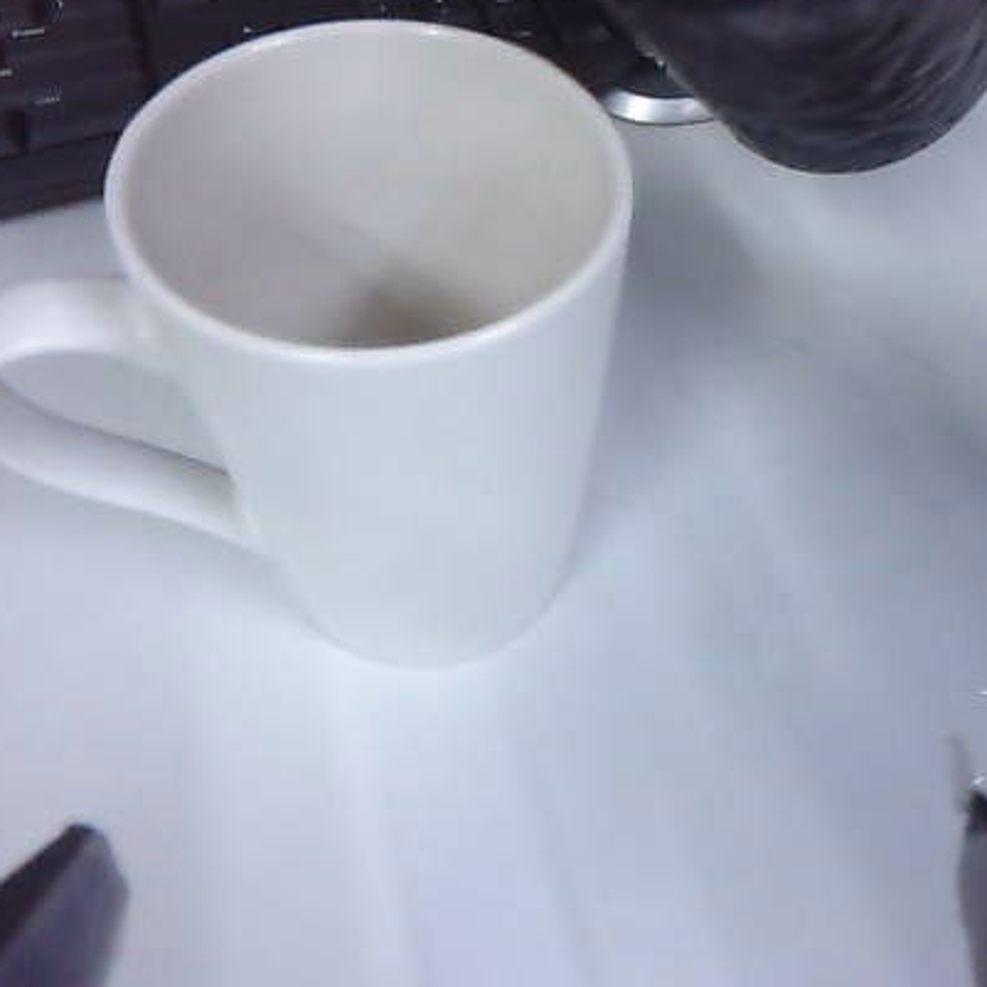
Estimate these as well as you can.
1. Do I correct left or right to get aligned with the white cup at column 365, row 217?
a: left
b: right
a
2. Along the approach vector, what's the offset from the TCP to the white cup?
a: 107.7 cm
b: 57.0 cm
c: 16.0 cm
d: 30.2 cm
c
